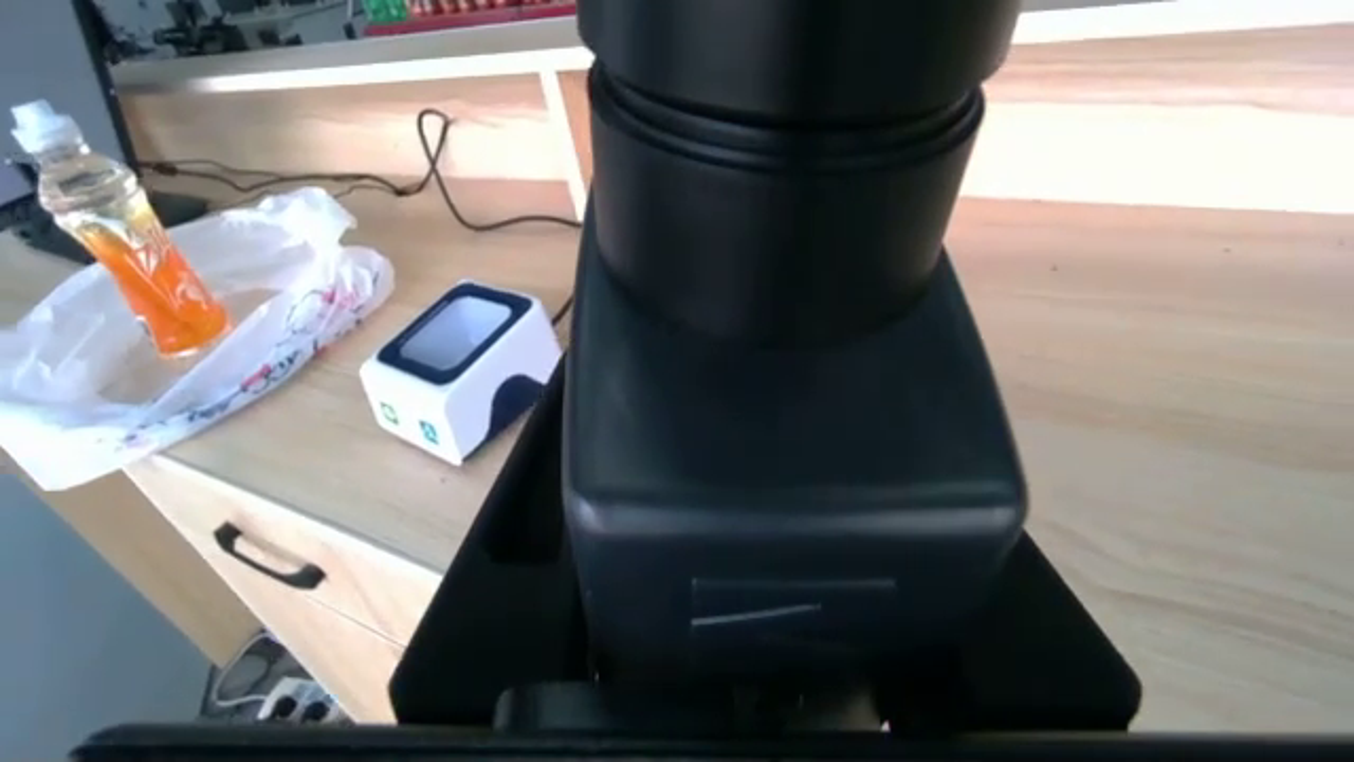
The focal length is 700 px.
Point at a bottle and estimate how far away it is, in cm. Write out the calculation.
Location: (92, 193)
Endpoints: (88, 246), (147, 199)
Size in pixels = √((147 - 88)² + (246 - 199)²) = 75 px
Physical size ≈ 5.8 cm
Depth = focal length × physical size / size in pixels = 700 × 5.8 / 75 = 54.1 cm
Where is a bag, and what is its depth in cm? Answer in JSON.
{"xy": [276, 244], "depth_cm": 68.2}
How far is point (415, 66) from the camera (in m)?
0.678
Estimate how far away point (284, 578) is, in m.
0.502
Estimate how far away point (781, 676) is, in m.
0.075
